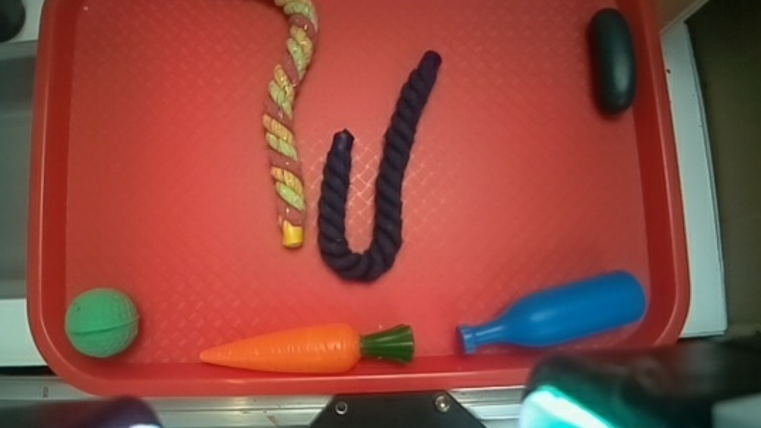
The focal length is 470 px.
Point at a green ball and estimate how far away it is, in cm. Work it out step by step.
Position in the image: (102, 324)
Endpoints: (66, 323), (138, 323)
Span in pixels = 138 − 66 = 72 px
True span ≈ 4.3 cm
Depth = focal length × true span ÷ span in pixels = 470 × 4.3 ÷ 72 = 28.1 cm
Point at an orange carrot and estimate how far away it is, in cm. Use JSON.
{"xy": [287, 349], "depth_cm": 27.7}
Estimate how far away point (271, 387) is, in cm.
27.9
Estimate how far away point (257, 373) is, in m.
0.283
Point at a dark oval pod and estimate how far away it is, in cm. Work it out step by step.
Position in the image: (611, 61)
Endpoints: (609, 8), (618, 115)
Span in pixels = √((618 − 609)² + (115 − 8)²) = 107 px
True span ≈ 7.3 cm
Depth = focal length × true span ÷ span in pixels = 470 × 7.3 ÷ 107 = 32.1 cm
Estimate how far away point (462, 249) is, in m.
0.301
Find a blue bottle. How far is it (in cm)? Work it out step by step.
Position in the image: (554, 313)
Endpoints: (462, 342), (645, 291)
Span in pixels = √((645 − 462)² + (342 − 291)²) = 190 px
True span ≈ 11.3 cm
Depth = focal length × true span ÷ span in pixels = 470 × 11.3 ÷ 190 = 28.0 cm
